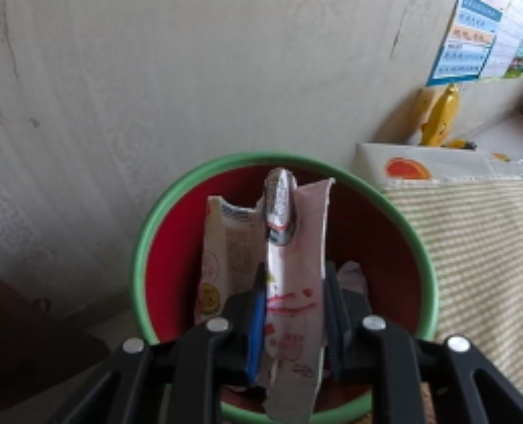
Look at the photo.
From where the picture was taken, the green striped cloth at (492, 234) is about 25 centimetres away.
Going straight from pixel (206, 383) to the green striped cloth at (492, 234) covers 35 centimetres.
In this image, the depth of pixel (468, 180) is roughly 30 centimetres.
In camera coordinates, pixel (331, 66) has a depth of 41 centimetres.
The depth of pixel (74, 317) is 54 centimetres.
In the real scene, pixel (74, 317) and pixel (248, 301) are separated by 68 centimetres, point to point.
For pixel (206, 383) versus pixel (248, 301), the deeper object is pixel (248, 301).
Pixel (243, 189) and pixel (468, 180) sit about 30 centimetres from each other.
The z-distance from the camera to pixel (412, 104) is 62 centimetres.
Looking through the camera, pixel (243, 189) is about 29 centimetres away.
